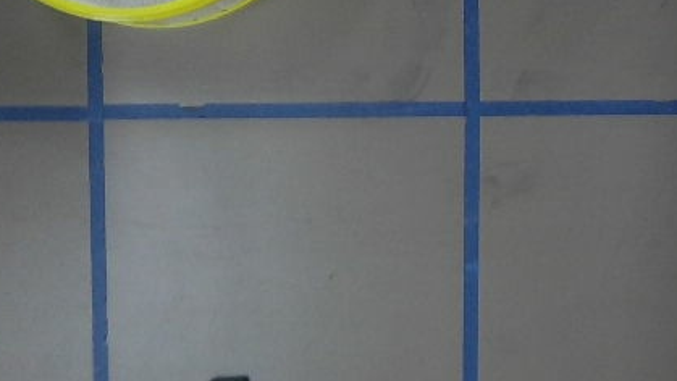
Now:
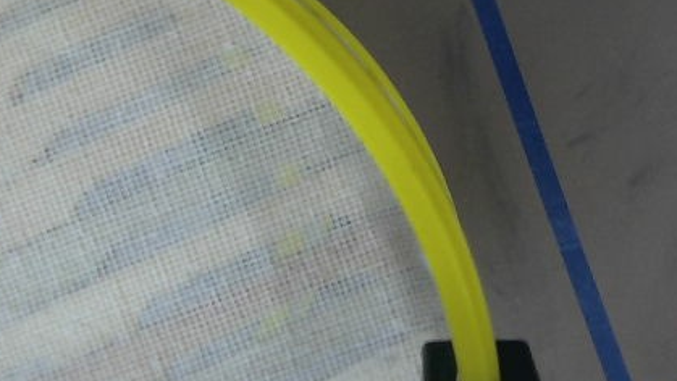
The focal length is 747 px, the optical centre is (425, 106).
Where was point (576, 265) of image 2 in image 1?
[470, 2]
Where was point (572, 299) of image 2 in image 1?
[460, 24]
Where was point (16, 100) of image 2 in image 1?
out of view
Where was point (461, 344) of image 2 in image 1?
moved
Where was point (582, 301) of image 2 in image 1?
[466, 27]
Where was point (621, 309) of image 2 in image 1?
[489, 40]
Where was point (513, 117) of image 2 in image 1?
out of view
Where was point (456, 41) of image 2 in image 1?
out of view
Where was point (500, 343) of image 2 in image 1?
on the gripper
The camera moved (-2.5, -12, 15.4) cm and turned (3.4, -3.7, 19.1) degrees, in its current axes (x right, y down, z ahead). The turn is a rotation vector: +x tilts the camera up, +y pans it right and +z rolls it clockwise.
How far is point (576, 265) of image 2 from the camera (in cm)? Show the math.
Match in image 1: (470, 2)
Lens distortion: small
With the camera's turn undone = (470, 2) rotated by (-3.4, 3.7, -19.1) degrees = (488, 29)
Disparity in y = 29 − 265 = -236 px
Pixels from centre = 29 − 106 = -77 px
Depth = (focal length × move down − pixels from centre × move ahead) / disparity = (747 × (-12) − (-77) × 15.4) / (-236) = (-8964 − (-1185.8)) / (-236) = -7778.2 / (-236) = 33.0 cm
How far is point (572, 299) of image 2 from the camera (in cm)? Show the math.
Match in image 1: (460, 24)
Lens distortion: small
With the camera's turn undone = (460, 24) rotated by (-3.4, 3.7, -19.1) degrees = (486, 53)
Disparity in y = 53 − 299 = -246 px
Pixels from centre = 53 − 106 = -53 px
Depth = (focal length × move down − pixels from centre × move ahead) / disparity = (747 × (-12) − (-53) × 15.4) / (-246) = (-8964 − (-816.2)) / (-246) = -8147.8 / (-246) = 33.1 cm
